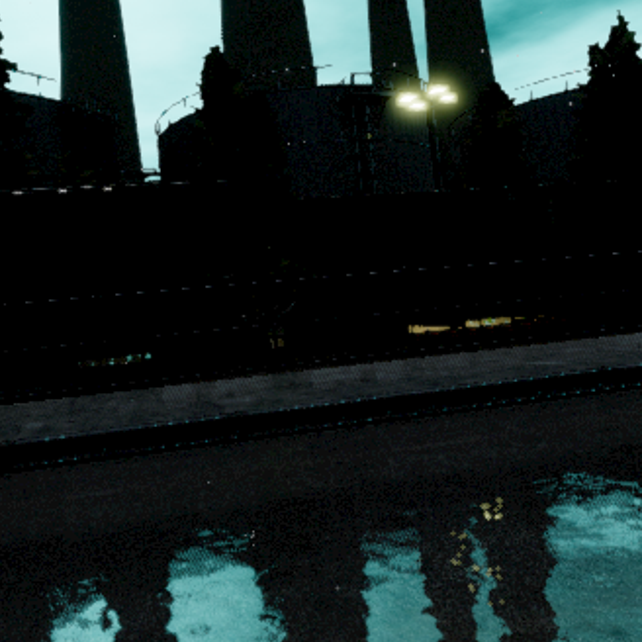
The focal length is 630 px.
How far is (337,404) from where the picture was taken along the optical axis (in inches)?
359

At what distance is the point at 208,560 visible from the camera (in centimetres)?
433

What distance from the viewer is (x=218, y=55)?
28.8 meters

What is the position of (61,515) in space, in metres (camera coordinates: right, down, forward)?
(-2.37, 1.75, 5.51)

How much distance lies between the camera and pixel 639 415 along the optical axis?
27.1ft

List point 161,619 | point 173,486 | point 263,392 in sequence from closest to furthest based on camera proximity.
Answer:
point 161,619
point 173,486
point 263,392

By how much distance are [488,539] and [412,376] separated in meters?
7.31

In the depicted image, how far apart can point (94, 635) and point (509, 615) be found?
217 cm

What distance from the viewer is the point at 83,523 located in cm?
526

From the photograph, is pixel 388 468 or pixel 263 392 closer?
pixel 388 468

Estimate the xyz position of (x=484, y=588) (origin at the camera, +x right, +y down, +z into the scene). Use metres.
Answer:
(0.87, 1.48, 3.78)

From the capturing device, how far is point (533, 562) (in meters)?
4.10

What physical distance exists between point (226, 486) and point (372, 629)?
3063 millimetres

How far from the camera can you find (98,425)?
8.76m

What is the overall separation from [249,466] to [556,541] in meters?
3.39

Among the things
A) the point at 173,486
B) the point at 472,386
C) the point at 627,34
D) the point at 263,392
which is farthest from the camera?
the point at 627,34

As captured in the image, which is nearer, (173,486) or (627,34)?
(173,486)

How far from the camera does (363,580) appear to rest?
3.94 metres

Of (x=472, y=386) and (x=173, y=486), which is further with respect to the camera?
(x=472, y=386)

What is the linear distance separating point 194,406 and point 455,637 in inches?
288

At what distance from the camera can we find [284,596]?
12.3 feet

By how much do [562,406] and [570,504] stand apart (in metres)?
4.37

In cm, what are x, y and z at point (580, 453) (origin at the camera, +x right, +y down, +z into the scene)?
(246, 126, 665)
